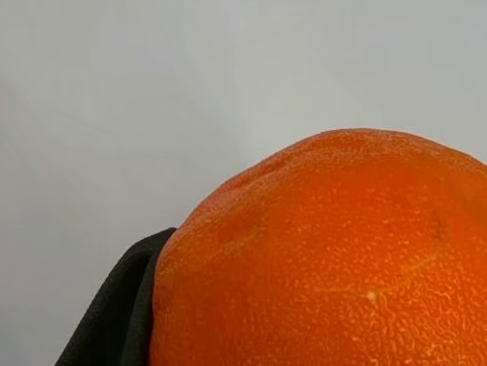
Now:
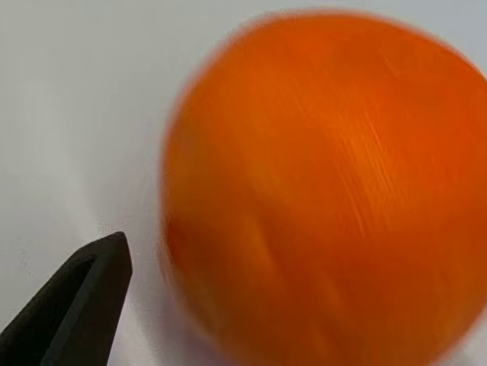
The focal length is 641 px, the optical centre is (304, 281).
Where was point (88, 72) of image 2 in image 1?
out of view
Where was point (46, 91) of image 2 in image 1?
out of view
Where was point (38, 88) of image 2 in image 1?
out of view
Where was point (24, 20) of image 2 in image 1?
out of view
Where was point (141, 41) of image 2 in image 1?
out of view
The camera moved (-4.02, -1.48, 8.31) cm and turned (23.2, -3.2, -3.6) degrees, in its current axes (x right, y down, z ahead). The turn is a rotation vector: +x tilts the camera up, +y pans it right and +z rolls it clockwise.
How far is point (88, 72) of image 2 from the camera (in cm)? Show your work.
Match in image 1: out of view, so can't triangulate
Estimated depth ≈ 20.4 cm
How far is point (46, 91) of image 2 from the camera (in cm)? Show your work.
Match in image 1: out of view, so can't triangulate
Estimated depth ≈ 19.5 cm
